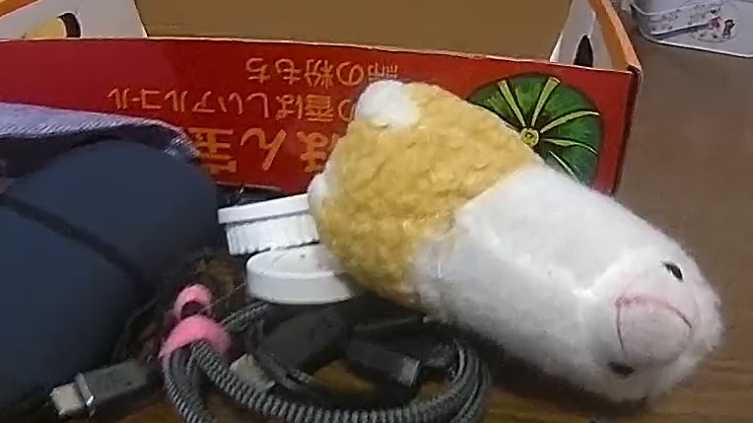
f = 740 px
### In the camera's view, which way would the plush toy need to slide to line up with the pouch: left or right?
Left

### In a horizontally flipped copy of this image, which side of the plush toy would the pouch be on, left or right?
Right

